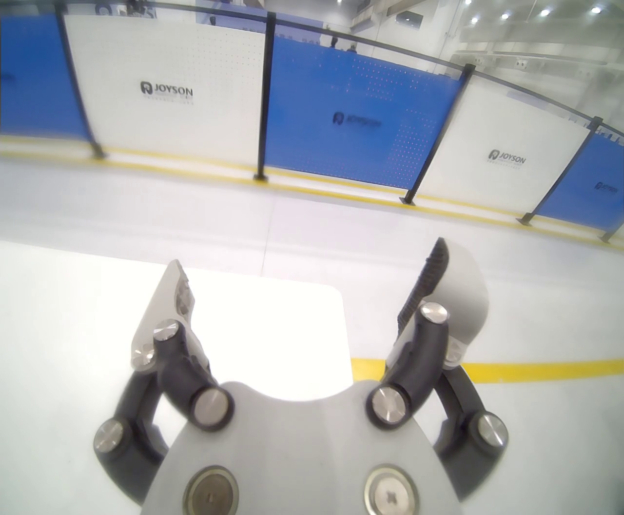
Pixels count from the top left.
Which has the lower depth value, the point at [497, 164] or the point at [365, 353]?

The point at [365, 353].

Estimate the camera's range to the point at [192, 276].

45 centimetres.

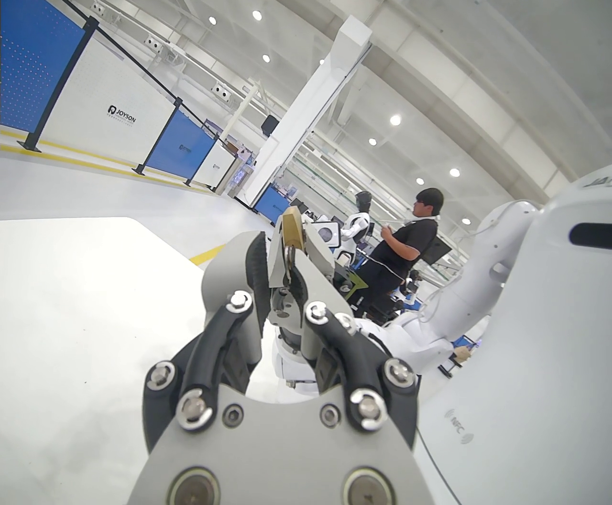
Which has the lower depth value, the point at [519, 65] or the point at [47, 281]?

The point at [47, 281].

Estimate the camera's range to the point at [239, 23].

610 centimetres.

